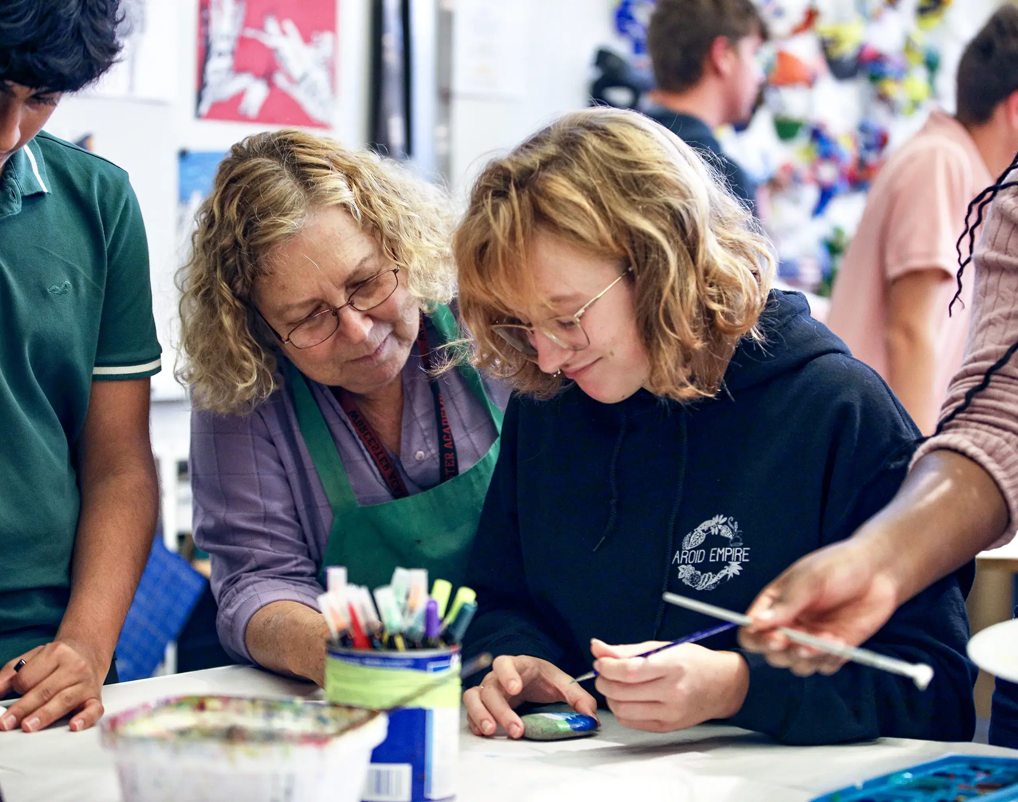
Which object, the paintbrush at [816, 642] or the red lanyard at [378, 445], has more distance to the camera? the red lanyard
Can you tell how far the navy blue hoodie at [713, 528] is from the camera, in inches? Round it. about 60 in
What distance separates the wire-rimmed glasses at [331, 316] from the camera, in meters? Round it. about 1.74 m
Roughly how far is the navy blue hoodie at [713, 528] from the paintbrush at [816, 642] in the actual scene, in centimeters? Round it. about 29 cm
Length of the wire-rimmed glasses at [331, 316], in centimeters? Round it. about 14 cm
